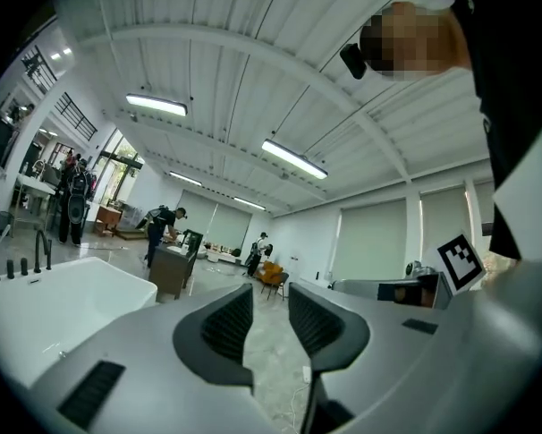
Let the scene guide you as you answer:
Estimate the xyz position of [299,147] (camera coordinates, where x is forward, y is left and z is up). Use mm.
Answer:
(2124, -481, 1190)

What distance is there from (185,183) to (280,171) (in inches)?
142.77

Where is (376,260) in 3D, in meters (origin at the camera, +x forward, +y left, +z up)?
(2.071, -1.964, -0.815)

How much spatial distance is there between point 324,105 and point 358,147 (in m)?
0.85

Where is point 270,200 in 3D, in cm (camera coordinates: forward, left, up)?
(463.4, 1.4, 55.8)

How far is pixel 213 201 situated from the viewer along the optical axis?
4.67 m

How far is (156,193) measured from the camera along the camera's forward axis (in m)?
3.97

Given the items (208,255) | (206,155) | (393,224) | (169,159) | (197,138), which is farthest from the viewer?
(208,255)

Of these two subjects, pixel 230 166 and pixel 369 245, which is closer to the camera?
pixel 369 245

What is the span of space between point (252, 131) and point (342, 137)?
4.637 ft

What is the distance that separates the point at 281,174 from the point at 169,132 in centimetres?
248.1

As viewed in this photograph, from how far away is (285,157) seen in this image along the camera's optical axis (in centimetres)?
200.4

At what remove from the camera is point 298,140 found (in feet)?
6.50

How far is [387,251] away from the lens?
1948 mm

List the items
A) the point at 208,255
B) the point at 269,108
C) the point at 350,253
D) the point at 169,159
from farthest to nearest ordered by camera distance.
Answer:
1. the point at 208,255
2. the point at 169,159
3. the point at 350,253
4. the point at 269,108

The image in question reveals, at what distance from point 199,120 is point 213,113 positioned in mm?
405

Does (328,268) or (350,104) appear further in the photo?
(328,268)

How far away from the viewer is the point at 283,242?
491.3 cm

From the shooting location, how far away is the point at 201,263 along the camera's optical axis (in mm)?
4190

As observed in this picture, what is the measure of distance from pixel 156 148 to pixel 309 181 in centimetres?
447.4

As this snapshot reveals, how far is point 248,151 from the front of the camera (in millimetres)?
2587

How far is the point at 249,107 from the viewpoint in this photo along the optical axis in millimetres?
1592

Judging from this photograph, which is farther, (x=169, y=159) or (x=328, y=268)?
(x=169, y=159)
